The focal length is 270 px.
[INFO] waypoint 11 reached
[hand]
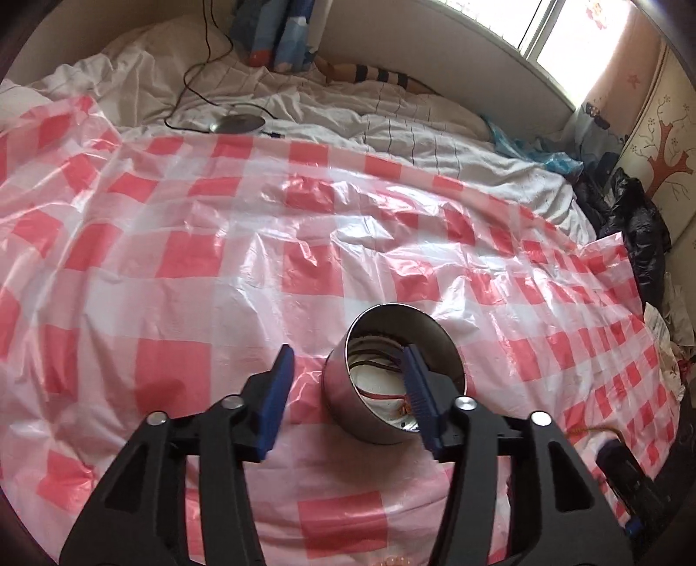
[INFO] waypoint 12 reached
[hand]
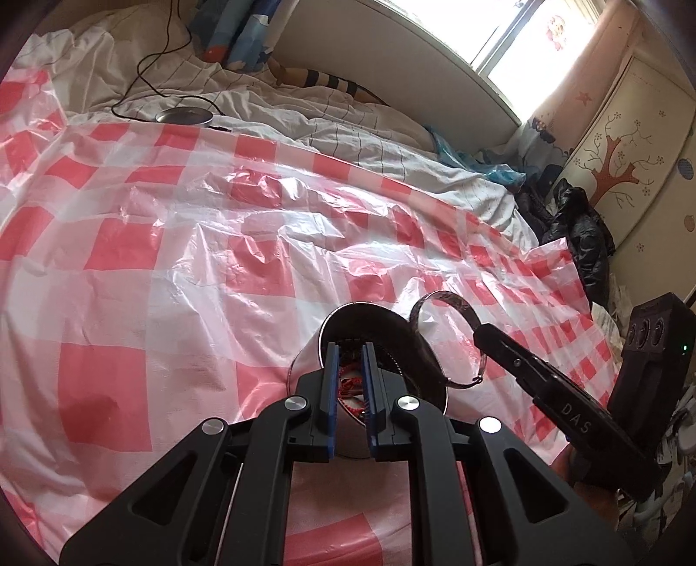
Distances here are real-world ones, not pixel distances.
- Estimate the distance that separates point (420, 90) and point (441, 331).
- roughly 98.4 centimeters
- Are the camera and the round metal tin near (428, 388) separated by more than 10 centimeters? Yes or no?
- yes
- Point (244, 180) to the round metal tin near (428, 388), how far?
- roughly 26.4 centimeters
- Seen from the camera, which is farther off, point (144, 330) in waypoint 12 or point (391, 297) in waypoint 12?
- point (391, 297) in waypoint 12
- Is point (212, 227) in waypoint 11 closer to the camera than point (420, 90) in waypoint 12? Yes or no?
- yes
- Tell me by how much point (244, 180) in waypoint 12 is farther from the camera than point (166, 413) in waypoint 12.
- roughly 15.6 centimeters
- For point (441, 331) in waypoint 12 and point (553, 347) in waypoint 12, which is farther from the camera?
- point (553, 347) in waypoint 12
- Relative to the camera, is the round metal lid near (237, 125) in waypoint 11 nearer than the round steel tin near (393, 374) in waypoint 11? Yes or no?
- no
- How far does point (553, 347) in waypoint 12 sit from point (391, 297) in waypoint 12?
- roughly 37.8 centimeters
